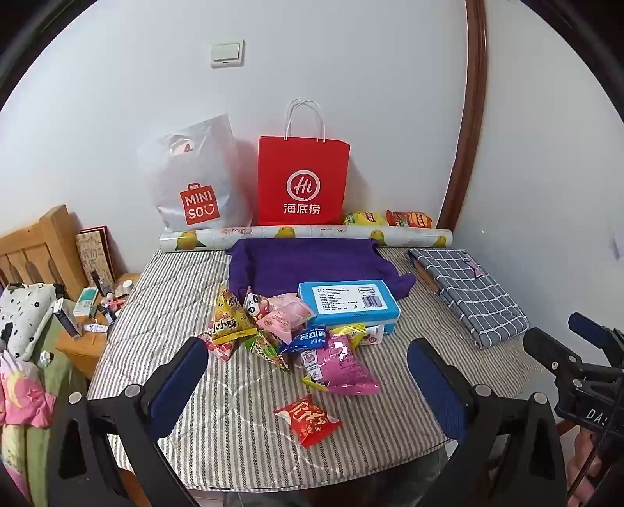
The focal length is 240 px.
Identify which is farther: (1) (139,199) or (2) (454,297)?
(1) (139,199)

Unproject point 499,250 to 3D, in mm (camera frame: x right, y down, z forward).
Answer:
(619, -68, 592)

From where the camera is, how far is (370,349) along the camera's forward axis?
0.364 m

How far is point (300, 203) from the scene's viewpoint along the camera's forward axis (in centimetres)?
60.7

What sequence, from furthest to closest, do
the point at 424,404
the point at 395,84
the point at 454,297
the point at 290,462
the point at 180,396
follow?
the point at 395,84 → the point at 454,297 → the point at 424,404 → the point at 290,462 → the point at 180,396

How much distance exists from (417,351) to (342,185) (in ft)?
1.853

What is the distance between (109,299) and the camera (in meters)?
0.590

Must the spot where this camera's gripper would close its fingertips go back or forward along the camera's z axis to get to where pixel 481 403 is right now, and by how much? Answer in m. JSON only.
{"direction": "back", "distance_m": 0.076}

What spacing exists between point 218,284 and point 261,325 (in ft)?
0.674

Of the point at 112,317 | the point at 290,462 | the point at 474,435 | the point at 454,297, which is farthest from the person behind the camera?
the point at 112,317

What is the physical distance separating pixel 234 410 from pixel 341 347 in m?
0.164

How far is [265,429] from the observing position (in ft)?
0.807

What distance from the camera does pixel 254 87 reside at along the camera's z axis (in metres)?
0.485

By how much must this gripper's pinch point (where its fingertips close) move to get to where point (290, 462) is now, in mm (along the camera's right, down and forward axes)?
(-20, 186, 81)

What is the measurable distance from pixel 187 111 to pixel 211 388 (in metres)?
0.657

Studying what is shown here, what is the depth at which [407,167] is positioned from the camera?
70.1 centimetres

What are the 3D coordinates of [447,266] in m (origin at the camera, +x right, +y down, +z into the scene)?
(0.366, -0.011, 0.552)

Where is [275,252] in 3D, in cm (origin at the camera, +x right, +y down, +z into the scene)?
(-7.8, -4.4, 57.2)

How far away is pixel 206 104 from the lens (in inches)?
19.08

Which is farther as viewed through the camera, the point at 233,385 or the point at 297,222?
the point at 297,222

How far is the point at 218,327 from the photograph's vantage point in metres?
0.326

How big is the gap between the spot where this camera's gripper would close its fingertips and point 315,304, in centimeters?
23.1

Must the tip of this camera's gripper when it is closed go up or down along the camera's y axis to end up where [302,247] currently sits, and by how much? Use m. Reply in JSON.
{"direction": "up", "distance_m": 0.092}

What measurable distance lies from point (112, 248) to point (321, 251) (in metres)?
0.762

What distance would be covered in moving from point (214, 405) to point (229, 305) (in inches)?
5.69

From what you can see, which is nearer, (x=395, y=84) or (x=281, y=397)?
(x=281, y=397)

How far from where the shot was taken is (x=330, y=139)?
58.1 centimetres
